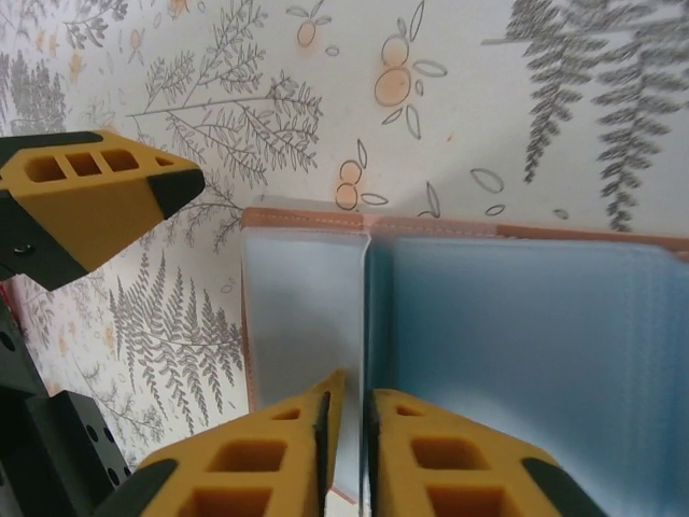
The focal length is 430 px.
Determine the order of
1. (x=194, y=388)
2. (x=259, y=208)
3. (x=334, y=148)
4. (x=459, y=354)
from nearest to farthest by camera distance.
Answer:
(x=459, y=354) → (x=334, y=148) → (x=259, y=208) → (x=194, y=388)

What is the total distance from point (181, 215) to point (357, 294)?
125mm

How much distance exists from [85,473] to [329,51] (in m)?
0.154

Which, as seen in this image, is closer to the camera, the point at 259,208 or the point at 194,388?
the point at 259,208

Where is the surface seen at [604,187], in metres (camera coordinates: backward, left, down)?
(-0.094, -0.058, -0.016)

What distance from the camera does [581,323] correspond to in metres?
0.093

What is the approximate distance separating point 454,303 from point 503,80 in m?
0.058

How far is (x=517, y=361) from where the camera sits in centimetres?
10.4

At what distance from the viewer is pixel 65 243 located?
15.3 centimetres

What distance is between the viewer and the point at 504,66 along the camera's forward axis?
105 mm

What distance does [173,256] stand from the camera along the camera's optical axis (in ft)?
0.736

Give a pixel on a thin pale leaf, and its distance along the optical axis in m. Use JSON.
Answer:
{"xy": [363, 312], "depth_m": 0.129}

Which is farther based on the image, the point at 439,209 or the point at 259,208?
the point at 259,208

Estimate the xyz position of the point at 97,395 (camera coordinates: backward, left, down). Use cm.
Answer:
(-32.9, 19.4, 10.8)

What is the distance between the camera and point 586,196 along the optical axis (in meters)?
0.096

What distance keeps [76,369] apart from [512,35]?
15.58 inches

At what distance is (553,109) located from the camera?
9.9 centimetres

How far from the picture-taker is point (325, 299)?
140 millimetres
